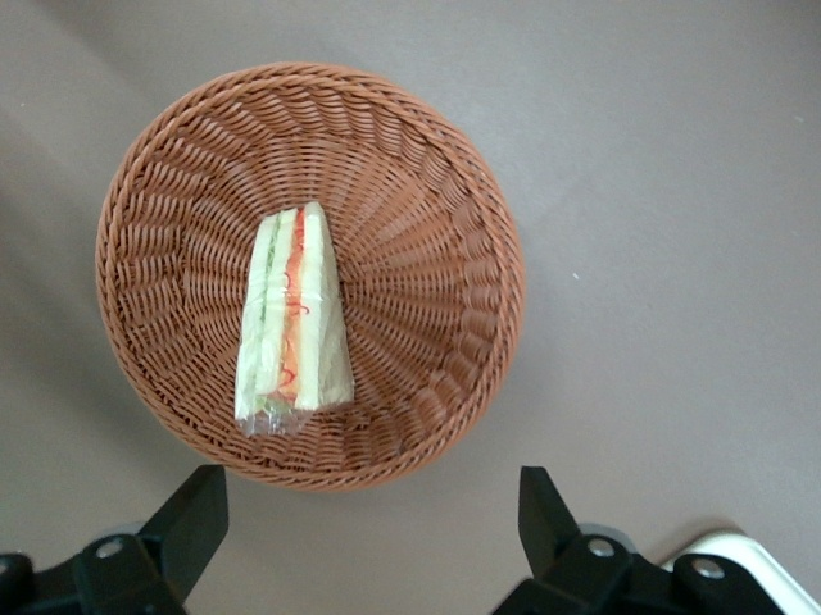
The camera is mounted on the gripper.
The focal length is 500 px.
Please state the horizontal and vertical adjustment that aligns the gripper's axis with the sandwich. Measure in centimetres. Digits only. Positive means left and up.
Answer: 6, 2
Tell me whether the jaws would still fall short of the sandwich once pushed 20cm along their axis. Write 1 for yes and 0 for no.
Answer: 0
